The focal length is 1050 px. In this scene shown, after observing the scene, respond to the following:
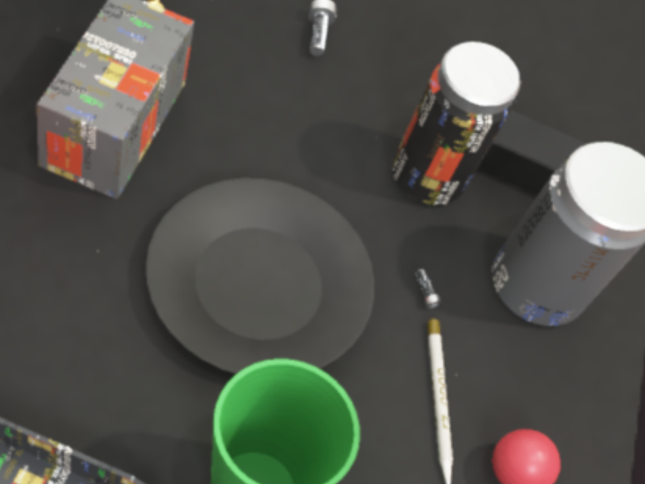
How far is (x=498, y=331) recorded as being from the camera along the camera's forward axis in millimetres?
785

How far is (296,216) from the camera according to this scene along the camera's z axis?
0.787m

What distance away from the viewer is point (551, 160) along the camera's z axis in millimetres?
836

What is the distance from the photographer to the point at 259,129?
83.8 centimetres

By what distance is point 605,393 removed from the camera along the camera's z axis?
776 millimetres

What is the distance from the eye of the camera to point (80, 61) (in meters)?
0.742

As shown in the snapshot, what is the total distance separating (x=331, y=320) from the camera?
0.747 meters

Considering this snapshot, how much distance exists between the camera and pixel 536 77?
0.933 meters

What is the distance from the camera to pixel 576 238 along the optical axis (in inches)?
27.67

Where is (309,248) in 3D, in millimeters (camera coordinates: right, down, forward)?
(-10, 5, 782)
